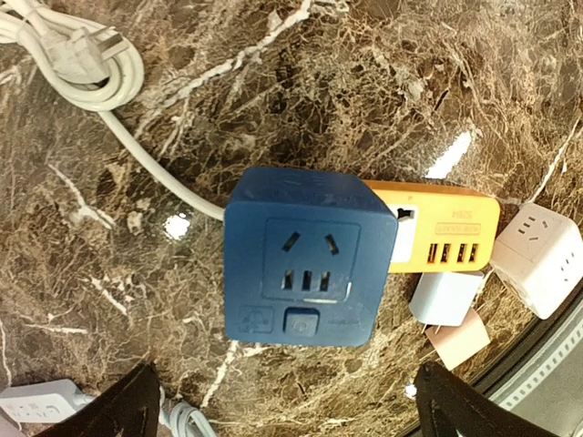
tip-to-blue cube plug offset (centimetres): 0.5 right, then 3.0 up, then 2.8 forward
sideways offset of the orange power strip from fingertips (centimetres): 9.4 right
sideways move to the white cube adapter (centimetres): 16.2 right
fingertip closer (the pink charger @ 458,337 or the pale blue charger @ 444,296): pale blue charger
the orange power strip depth along approach from the jaw tips (centimetres): 8.7
hand-cam up/down offset from the gripper axis to the orange power strip (centimetres): 0.8 up
